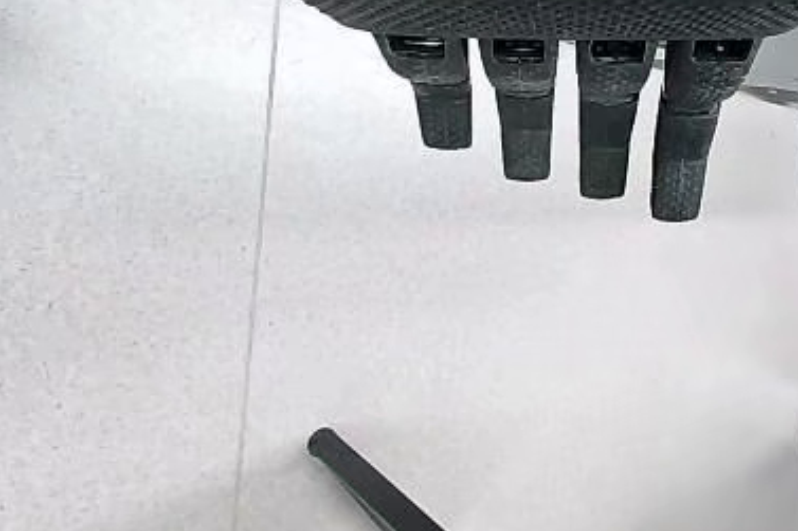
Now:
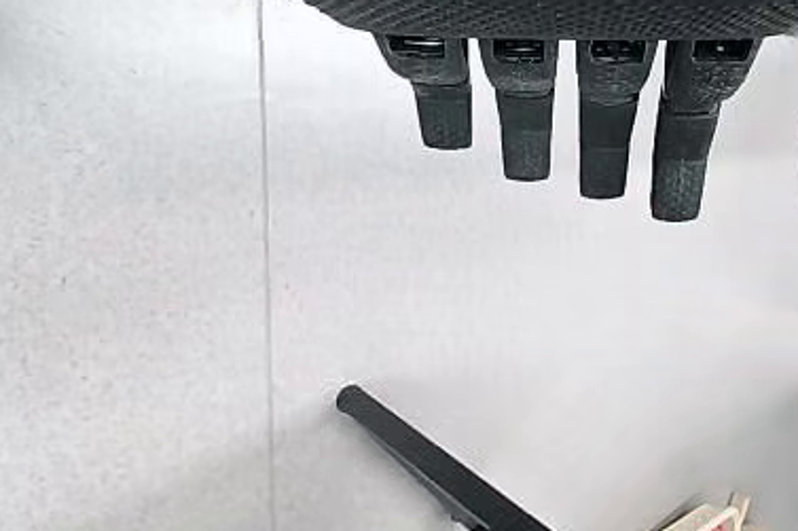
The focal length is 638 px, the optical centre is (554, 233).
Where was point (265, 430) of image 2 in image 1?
[233, 469]
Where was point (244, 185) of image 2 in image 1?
[240, 221]
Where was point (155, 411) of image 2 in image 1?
[125, 444]
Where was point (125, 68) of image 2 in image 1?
[137, 101]
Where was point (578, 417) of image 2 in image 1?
[551, 473]
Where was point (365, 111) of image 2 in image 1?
[366, 152]
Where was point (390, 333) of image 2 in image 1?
[370, 377]
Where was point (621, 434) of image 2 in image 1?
[592, 493]
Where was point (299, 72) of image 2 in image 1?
[305, 115]
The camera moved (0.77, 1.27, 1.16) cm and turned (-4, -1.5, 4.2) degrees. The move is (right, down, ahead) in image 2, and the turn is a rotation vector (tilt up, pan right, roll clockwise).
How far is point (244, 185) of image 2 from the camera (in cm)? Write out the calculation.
Same point in image 1: (240, 221)
Lens distortion: small
With the camera's turn undone = (240, 221) rotated by (4, 1.5, -4.2) degrees = (258, 199)
Parallax in x = 258 - 244 = 14 px
Pixels from centre = 258 - 554 = -296 px
Depth = (focal length × move right - pixels from centre × move ahead) / parallax = (638 × 0.77 - (-296) × 1.16) / 14 = (491.26 - (-343.36)) / 14 = 834.62 / 14 = 59.6 cm
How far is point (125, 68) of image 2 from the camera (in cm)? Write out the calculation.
Same point in image 1: (137, 101)
Lens distortion: small
With the camera's turn undone = (137, 101) rotated by (4, 1.5, -4.2) degrees = (144, 87)
Parallax in x = 144 - 125 = 19 px
Pixels from centre = 144 - 554 = -410 px
Depth = (focal length × move right - pixels from centre × move ahead) / parallax = (638 × 0.77 - (-410) × 1.16) / 19 = (491.26 - (-475.6)) / 19 = 966.86 / 19 = 50.9 cm
